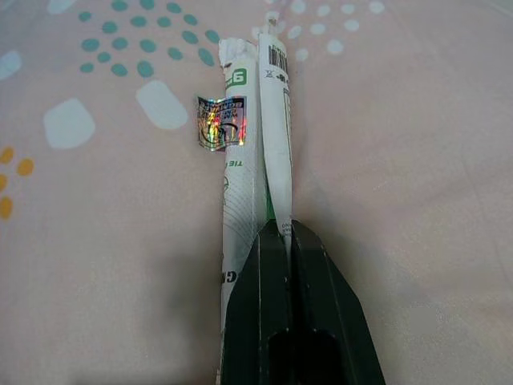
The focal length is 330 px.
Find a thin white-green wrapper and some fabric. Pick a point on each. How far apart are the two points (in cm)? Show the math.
Thin white-green wrapper: at (244, 212), depth ~ 10.2 cm
Fabric: at (401, 83), depth ~ 12.0 cm
Difference in the image plane ~ 7.4 cm
Depth difference = 12.0 - 10.2 = 1.8 cm
Distance = sqrt(difference in the image plane**2 + depth difference**2) = sqrt(7.4**2 + 1.8**2) = 7.6 cm
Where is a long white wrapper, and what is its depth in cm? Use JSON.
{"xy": [275, 100], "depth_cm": 11.4}
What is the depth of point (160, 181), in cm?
11.3
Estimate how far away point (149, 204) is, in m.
0.109
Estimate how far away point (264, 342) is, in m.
0.062
